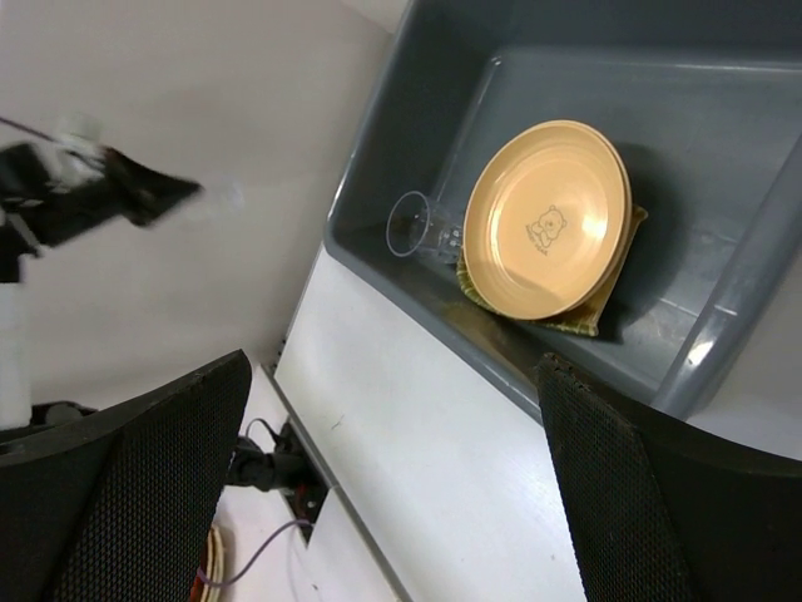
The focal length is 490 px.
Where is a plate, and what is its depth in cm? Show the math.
Pixel: (549, 207)
Edges: (523, 318), (570, 122)
Span in pixels = √((570 − 523)² + (318 − 122)²) = 202 px
Real span ≈ 19.7 cm
Distance = focal length × real span ÷ span in pixels = 490 × 19.7 ÷ 202 = 47.8 cm
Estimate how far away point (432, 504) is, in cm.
62.5
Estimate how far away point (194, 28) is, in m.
0.769
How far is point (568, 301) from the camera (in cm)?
46.8
